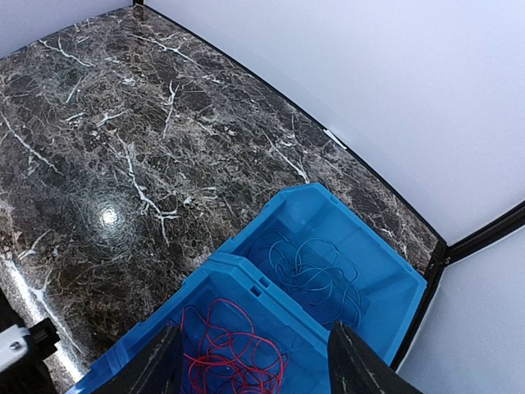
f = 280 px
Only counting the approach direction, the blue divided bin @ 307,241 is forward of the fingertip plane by 28.1 cm.
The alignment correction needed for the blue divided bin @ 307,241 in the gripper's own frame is 7.6 cm to the right and 14.9 cm down.
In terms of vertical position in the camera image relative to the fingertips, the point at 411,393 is further down.
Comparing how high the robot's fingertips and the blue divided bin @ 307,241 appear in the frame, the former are lower.
